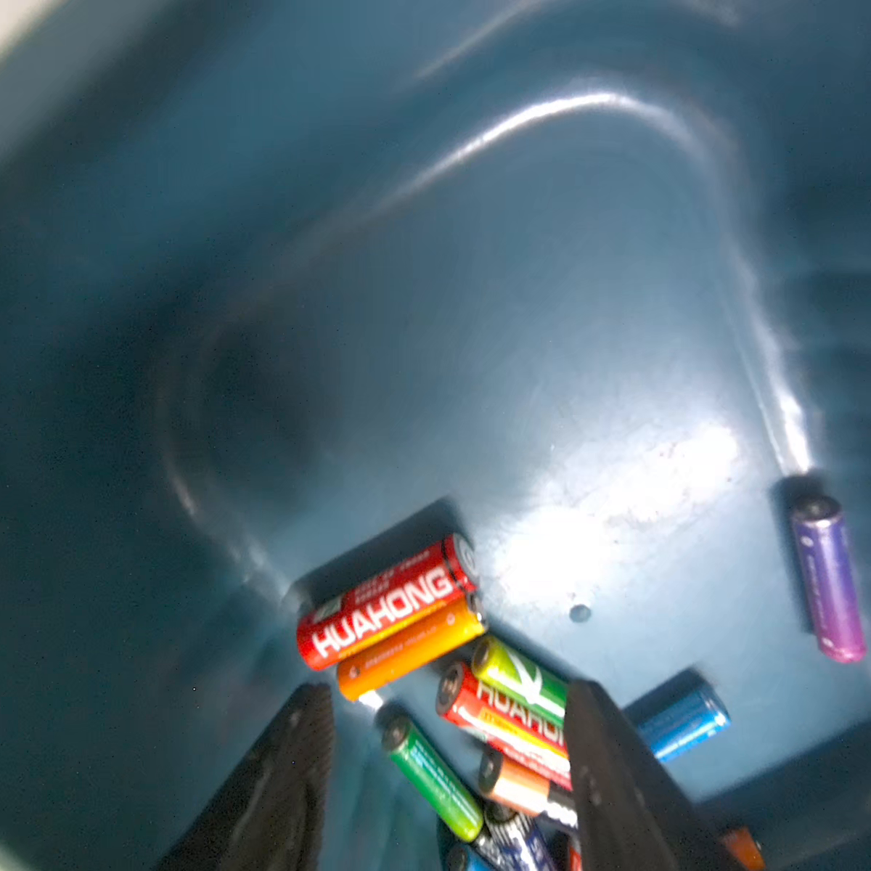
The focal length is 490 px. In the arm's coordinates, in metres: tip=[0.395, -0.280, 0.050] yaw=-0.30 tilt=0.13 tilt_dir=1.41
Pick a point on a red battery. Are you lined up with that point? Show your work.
Red battery: at (409, 591)
Spot straight below the gripper: (456, 617)
Error right in the picture ≈ -0.012 m
Error up in the picture ≈ 0.007 m
Picture right, in the arm's axes = (cos(yaw), sin(yaw)) = (cos(-0.30), sin(-0.30)) = (0.955, -0.296)
Picture up, in the arm's axes = (-sin(yaw), cos(yaw)) = (0.296, 0.955)
Move = error right × picture right + error up × picture up = -0.012 × (0.955, -0.296) + 0.007 × (0.296, 0.955) = (-0.009, 0.010) m
Target = tip + move = (0.395, -0.280) + (-0.009, 0.010) = (0.386, -0.270) m
Distance to move = √((-0.009)² + 0.010²) = 0.013 m
Lined up (within 0.02 m)? 0.013 < 0.02, so yes
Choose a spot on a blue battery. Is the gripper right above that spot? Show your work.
Blue battery: at (694, 718)
Spot straight below the gripper: (456, 617)
Error right in the picture ≈ 0.066 m
Error up in the picture ≈ -0.038 m
Picture right, in the arm's axes = (cos(yaw), sin(yaw)) = (cos(-0.30), sin(-0.30)) = (0.955, -0.296)
Picture up, in the arm's axes = (-sin(yaw), cos(yaw)) = (0.296, 0.955)
Move = error right × picture right + error up × picture up = 0.066 × (0.955, -0.296) + (-0.038) × (0.296, 0.955) = (0.052, -0.056) m
Target = tip + move = (0.395, -0.280) + (0.052, -0.056) = (0.447, -0.336) m
Distance to move = √(0.052² + (-0.056)²) = 0.076 m
Lined up (within 0.02 m)? 0.076 ≥ 0.02, so no
